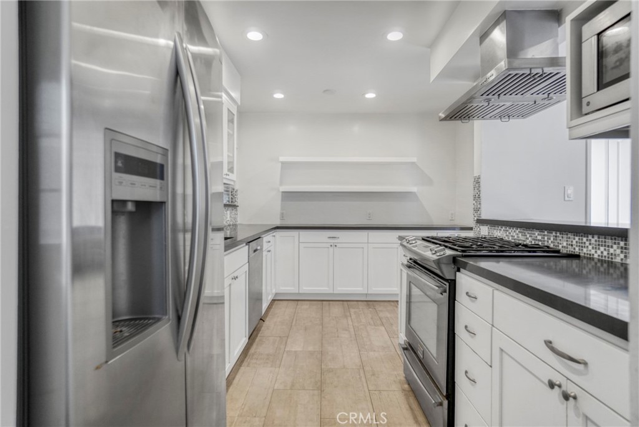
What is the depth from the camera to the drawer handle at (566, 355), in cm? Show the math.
Opposite edges: (543, 340), (586, 365)
Real size across the line of sight ≈ 12.8 cm
Apparent size = √((586 − 543)² + (365 − 340)²) = 50 px
Focal length ≈ 340 px
Depth = focal length × real size ÷ apparent size = 340 × 12.8 ÷ 50 = 87.0 cm
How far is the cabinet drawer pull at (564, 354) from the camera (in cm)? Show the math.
Opposite edges: (543, 340), (586, 365)
Real size across the line of sight ≈ 12.8 cm
Apparent size = √((586 − 543)² + (365 − 340)²) = 50 px
Depth = focal length × real size ÷ apparent size = 340 × 12.8 ÷ 50 = 87.0 cm
